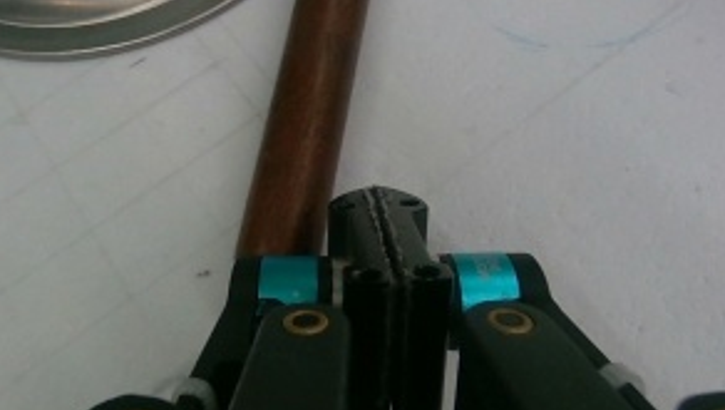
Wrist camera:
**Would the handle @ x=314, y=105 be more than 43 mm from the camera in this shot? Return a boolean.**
True

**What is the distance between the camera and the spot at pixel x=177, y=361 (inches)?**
Roughly 4.3 in

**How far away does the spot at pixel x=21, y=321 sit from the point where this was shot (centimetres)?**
Roughly 11.3 cm

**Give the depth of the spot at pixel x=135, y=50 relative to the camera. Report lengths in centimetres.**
Roughly 13.7 cm

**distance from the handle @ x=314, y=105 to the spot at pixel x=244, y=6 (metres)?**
Roughly 0.058 m

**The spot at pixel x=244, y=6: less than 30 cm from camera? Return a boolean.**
True

